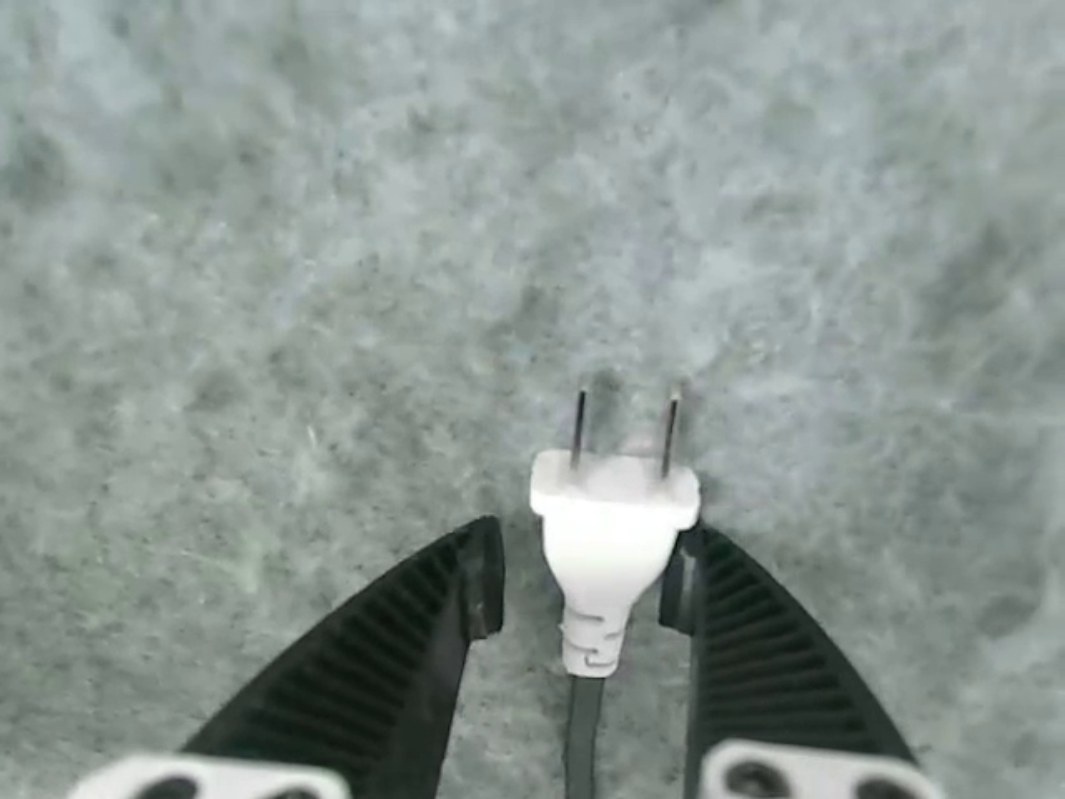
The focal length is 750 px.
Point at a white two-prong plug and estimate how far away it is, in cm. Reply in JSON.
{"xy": [616, 511], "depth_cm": 11.4}
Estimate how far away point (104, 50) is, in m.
0.09
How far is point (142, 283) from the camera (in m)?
0.11
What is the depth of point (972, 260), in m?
0.10
